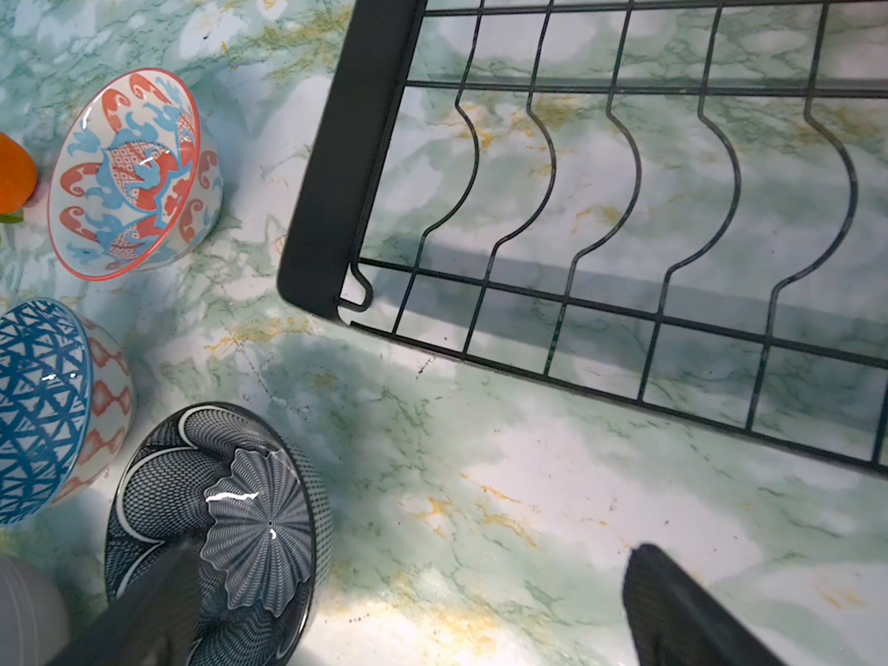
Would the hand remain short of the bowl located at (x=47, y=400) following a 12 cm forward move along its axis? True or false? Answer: True
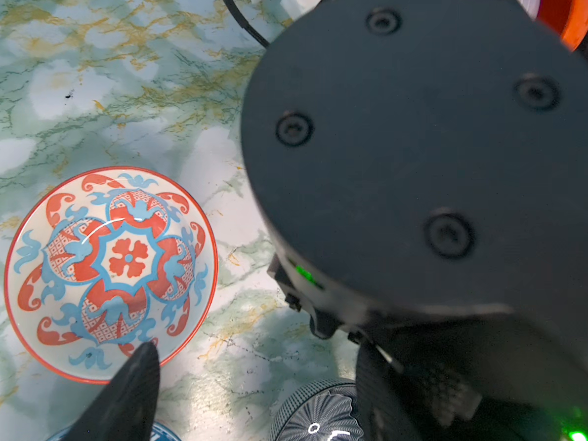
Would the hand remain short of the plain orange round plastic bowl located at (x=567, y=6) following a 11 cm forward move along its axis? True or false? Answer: True
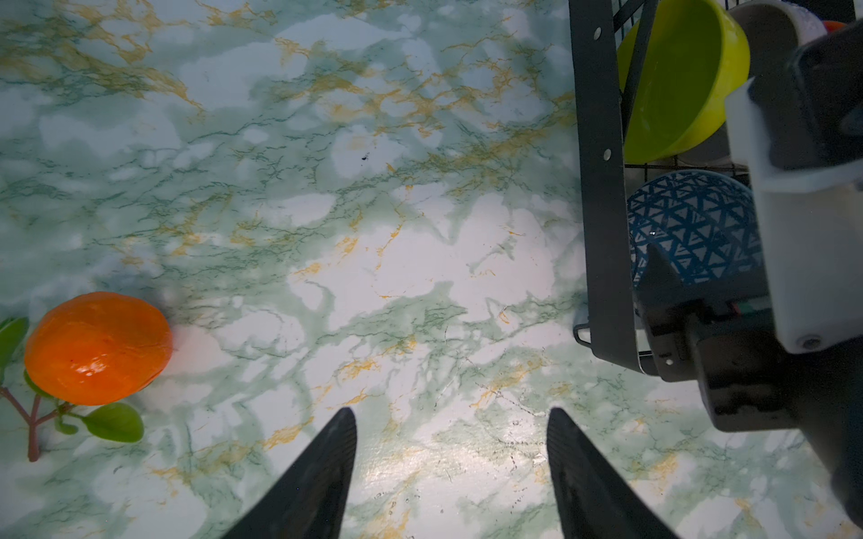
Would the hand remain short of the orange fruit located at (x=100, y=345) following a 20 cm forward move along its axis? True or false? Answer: False
